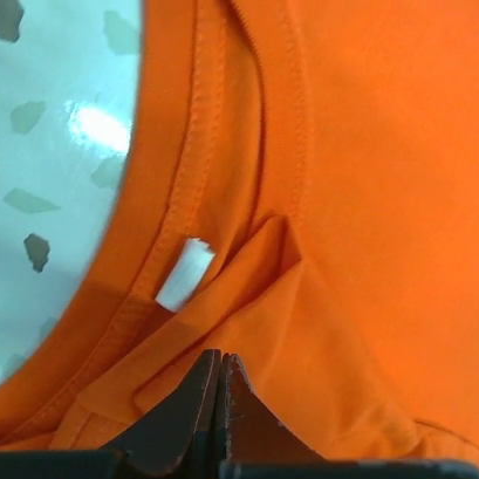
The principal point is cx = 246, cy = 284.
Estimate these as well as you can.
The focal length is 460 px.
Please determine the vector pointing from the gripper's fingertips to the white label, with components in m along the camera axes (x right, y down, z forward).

[-0.009, -0.033, 0.008]

